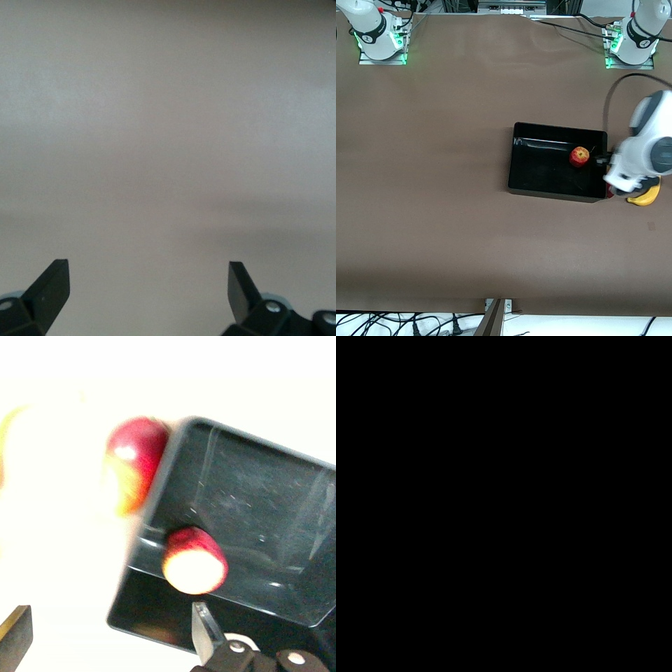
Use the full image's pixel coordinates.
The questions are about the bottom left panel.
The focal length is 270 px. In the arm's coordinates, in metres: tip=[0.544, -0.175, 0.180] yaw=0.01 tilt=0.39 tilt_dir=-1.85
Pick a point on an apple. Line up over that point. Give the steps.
Apple: at (195, 561)
Spot straight below the gripper: (136, 506)
Offset right in the image ≈ 0.066 m
Offset up in the image ≈ -0.055 m
Image right, in the arm's axes = (cos(yaw), sin(yaw)) = (cos(0.01), sin(0.01)) = (1.000, 0.010)
Image up, in the arm's axes = (-sin(yaw), cos(yaw)) = (-0.010, 1.000)
Move = offset right × image right + offset up × image up = 0.066 × (1.000, 0.010) + (-0.055) × (-0.010, 1.000) = (0.067, -0.054) m
Target = tip + move = (0.544, -0.175) + (0.067, -0.054) = (0.611, -0.229) m
Distance to move = √(0.067² + (-0.054)²) = 0.086 m
Lined up before moving (within 0.02 m)? 0.086 ≥ 0.02, so no
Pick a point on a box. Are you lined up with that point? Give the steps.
Box: at (268, 517)
Spot straight below the gripper: (136, 506)
Offset right in the image ≈ 0.160 m
Offset up in the image ≈ -0.034 m
Image right, in the arm's axes = (cos(yaw), sin(yaw)) = (cos(0.01), sin(0.01)) = (1.000, 0.010)
Image up, in the arm's axes = (-sin(yaw), cos(yaw)) = (-0.010, 1.000)
Move = offset right × image right + offset up × image up = 0.160 × (1.000, 0.010) + (-0.034) × (-0.010, 1.000) = (0.160, -0.032) m
Target = tip + move = (0.544, -0.175) + (0.160, -0.032) = (0.704, -0.207) m
Distance to move = √(0.160² + (-0.032)²) = 0.163 m
Lined up (within 0.02 m)? 0.163 ≥ 0.02, so no
